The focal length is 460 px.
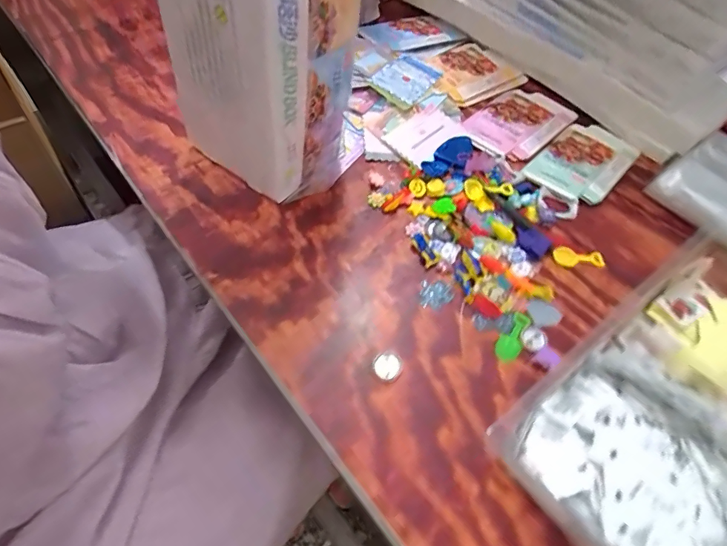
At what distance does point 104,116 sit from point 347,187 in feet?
0.921

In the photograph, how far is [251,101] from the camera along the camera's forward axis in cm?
37.6

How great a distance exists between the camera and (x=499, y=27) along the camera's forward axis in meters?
0.626

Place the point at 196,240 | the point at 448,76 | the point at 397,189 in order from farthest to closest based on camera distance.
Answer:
the point at 448,76
the point at 397,189
the point at 196,240

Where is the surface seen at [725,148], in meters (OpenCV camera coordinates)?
(0.400, -0.137, 0.508)

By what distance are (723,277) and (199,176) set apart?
53.1 cm

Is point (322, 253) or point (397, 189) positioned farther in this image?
point (397, 189)

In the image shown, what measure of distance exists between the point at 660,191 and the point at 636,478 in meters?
0.329

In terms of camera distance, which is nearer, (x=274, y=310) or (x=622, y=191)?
(x=274, y=310)

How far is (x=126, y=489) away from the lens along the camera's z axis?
0.325 m

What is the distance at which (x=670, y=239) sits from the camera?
1.526 ft

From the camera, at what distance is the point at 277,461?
384 millimetres

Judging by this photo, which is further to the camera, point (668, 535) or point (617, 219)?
point (617, 219)

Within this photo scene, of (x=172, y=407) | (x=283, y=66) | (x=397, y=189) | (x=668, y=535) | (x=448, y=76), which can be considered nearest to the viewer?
(x=668, y=535)

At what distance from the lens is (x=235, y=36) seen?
0.337 metres

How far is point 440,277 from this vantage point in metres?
0.419

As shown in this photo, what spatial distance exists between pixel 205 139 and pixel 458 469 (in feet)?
1.212

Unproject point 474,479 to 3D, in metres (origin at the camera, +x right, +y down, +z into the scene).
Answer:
(0.078, 0.145, 0.324)

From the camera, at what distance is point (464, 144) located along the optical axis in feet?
1.689

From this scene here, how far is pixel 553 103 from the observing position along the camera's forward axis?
1.925 feet

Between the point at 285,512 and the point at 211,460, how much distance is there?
7.4 centimetres

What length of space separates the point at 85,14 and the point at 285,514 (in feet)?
2.196

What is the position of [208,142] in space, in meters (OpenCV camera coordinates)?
(-0.151, -0.128, 0.449)
